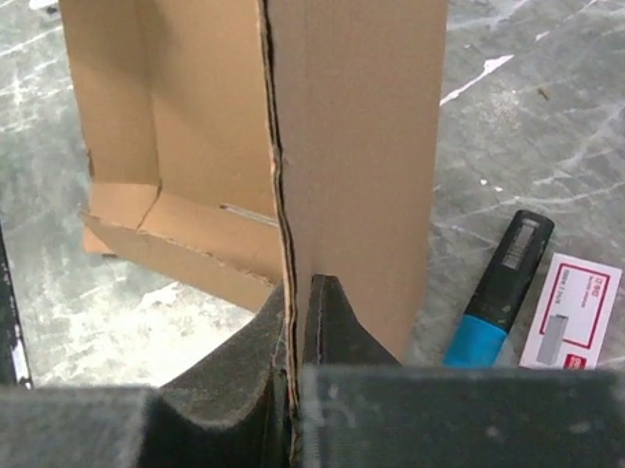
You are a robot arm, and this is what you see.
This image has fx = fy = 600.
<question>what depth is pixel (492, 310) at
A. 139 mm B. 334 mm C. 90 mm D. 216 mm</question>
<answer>B. 334 mm</answer>
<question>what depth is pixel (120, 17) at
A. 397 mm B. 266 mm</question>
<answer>A. 397 mm</answer>
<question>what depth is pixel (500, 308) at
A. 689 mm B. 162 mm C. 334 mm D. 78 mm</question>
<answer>C. 334 mm</answer>
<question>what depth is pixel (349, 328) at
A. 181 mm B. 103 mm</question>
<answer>B. 103 mm</answer>
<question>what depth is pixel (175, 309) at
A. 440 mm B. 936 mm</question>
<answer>A. 440 mm</answer>
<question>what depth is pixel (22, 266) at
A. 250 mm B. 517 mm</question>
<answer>B. 517 mm</answer>
